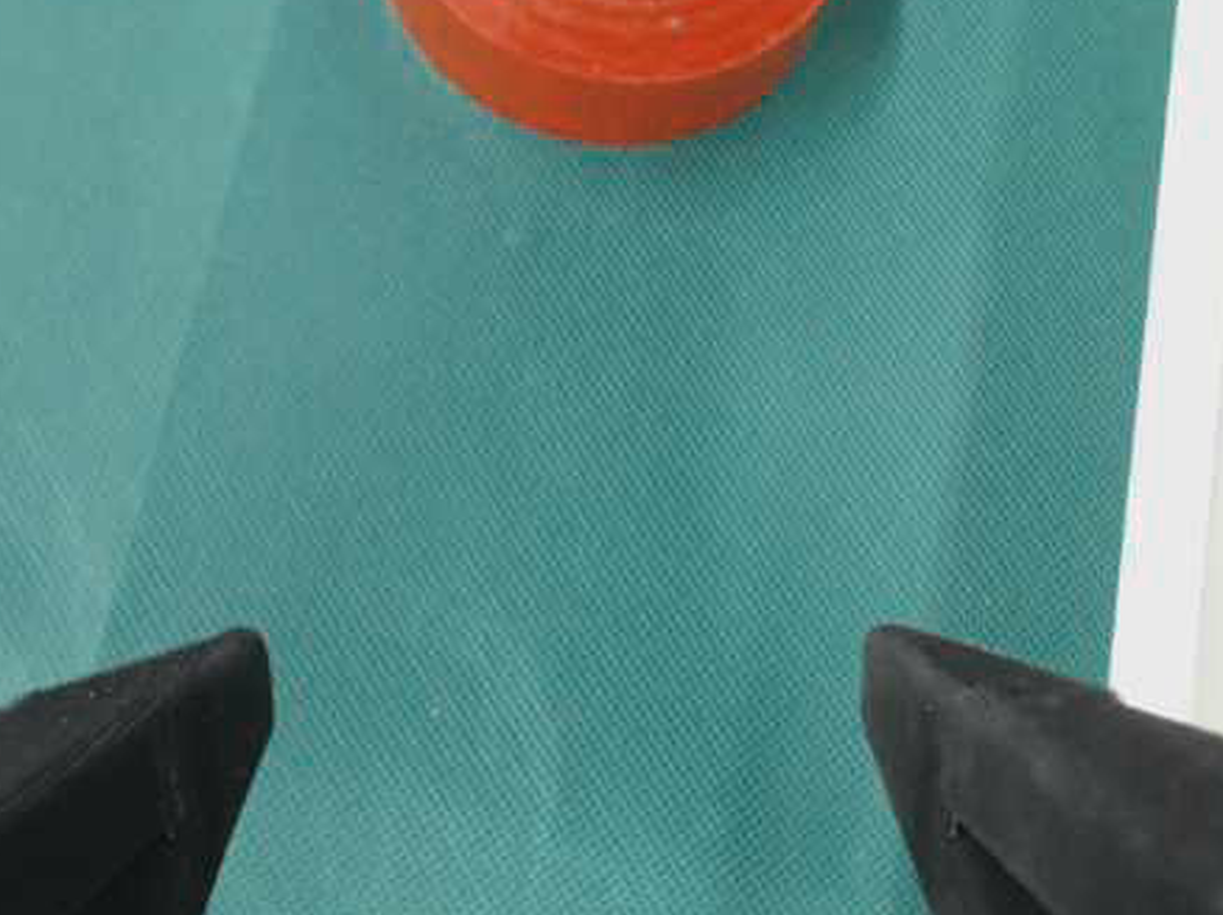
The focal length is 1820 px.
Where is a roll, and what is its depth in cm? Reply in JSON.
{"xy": [597, 48], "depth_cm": 26.8}
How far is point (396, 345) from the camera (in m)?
0.273
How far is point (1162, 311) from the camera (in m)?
0.242
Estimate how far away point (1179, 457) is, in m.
0.237
